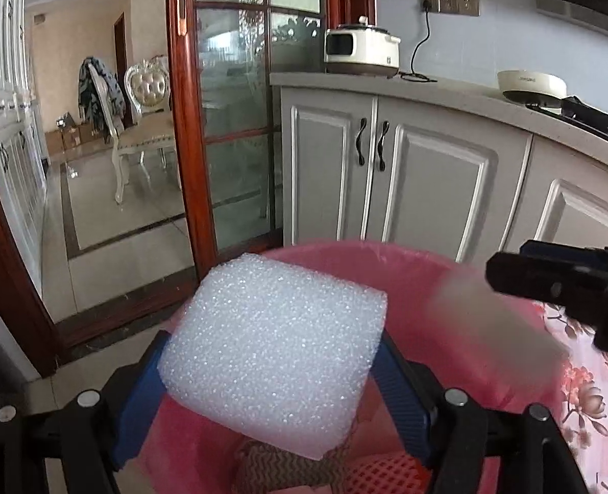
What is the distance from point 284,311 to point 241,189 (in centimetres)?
116.9

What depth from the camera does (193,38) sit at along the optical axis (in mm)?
777

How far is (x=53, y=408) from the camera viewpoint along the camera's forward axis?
0.659m

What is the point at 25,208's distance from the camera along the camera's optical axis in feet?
3.892

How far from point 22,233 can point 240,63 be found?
120.6cm

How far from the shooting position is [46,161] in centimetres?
300.7

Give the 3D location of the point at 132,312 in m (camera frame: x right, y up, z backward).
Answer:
(-0.668, -0.257, -1.092)

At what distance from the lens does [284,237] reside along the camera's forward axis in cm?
122.8

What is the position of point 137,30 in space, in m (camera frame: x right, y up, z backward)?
(-2.201, 3.033, -3.133)

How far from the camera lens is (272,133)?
3.950 feet

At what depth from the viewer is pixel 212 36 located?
0.855 meters

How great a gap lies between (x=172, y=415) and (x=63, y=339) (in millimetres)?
1195

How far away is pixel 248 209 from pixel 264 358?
1.232 metres

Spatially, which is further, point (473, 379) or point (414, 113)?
point (414, 113)

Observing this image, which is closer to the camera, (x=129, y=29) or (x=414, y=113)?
(x=414, y=113)

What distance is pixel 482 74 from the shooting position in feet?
2.950

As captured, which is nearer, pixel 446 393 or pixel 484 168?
pixel 446 393
